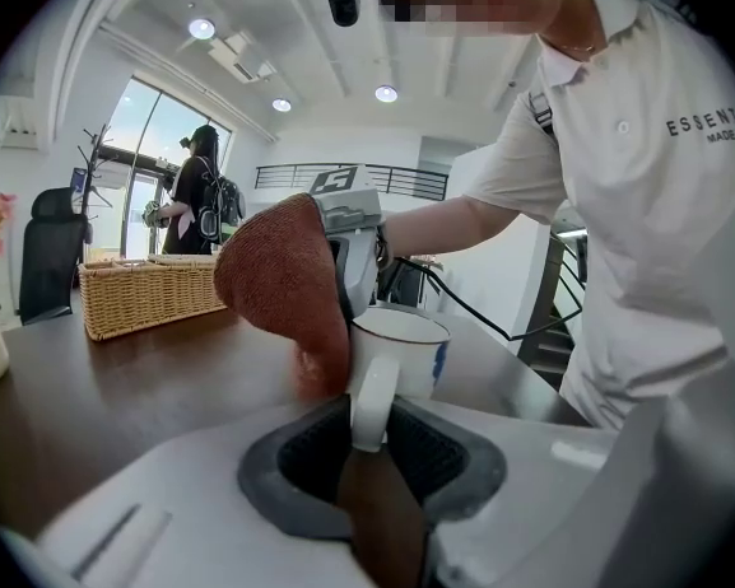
- Please identify which of the mug at (405, 353) and the cloth at (288, 287) is nearest the camera.
- The cloth is closer to the camera.
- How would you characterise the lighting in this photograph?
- Bright, with ceiling lights and daylight.
- Find the depth of pixel (387, 149). A rough figure will do.
- About 4711 mm.
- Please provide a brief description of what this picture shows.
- A gripper holds a white mug by its handle above a dark brown table while a person in a white shirt holds another device gripping a reddish-brown cloth beside it.
- Of pixel (261, 346) and pixel (408, 122), is the latter farther from the camera?
- yes
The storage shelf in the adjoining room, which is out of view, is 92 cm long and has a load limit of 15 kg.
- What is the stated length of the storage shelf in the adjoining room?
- 92 cm
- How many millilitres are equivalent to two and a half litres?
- Two and a half litres are equivalent to 2,500 millilitres.
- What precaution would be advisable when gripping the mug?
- Grip the handle securely but gently.
